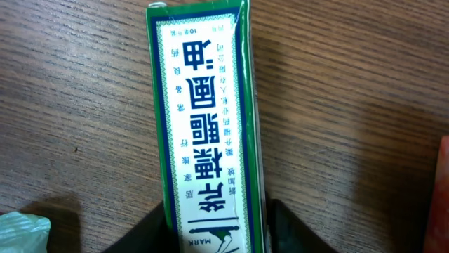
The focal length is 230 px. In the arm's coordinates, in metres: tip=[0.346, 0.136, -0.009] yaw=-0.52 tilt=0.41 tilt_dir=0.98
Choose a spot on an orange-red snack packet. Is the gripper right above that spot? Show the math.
Orange-red snack packet: pixel (437, 234)
Where the gripper would land: (221, 209)
Gap right in the picture ≈ 0.087 m
Gap up in the picture ≈ -0.008 m
Picture right, in the arm's axes = (cos(yaw), sin(yaw)) = (cos(-0.52), sin(-0.52)) = (0.868, -0.497)
Picture up, in the arm's axes = (-sin(yaw), cos(yaw)) = (0.497, 0.868)
Move = gap right * picture right + gap up * picture up = 0.087 * (0.868, -0.497) + (-0.008) * (0.497, 0.868) = (0.072, -0.050) m
Goal = tip + move = (0.346, 0.136) + (0.072, -0.050) = (0.418, 0.086) m
Distance to move = sqrt(0.072^2 + (-0.050)^2) = 0.088 m
Lined up (within 0.02 m)? 0.088 >= 0.02, so no
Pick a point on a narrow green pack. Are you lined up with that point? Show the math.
Narrow green pack: pixel (200, 31)
Where the gripper would land: (221, 209)
Gap right in the picture ≈ -0.008 m
Gap up in the picture ≈ 0.064 m
Picture right, in the arm's axes = (cos(yaw), sin(yaw)) = (cos(-0.52), sin(-0.52)) = (0.868, -0.497)
Picture up, in the arm's axes = (-sin(yaw), cos(yaw)) = (0.497, 0.868)
Move = gap right * picture right + gap up * picture up = -0.008 * (0.868, -0.497) + 0.064 * (0.497, 0.868) = (0.025, 0.060) m
Goal = tip + move = (0.346, 0.136) + (0.025, 0.060) = (0.371, 0.196) m
Distance to move = sqrt(0.025^2 + 0.060^2) = 0.065 m
Lined up (within 0.02 m)? 0.065 >= 0.02, so no
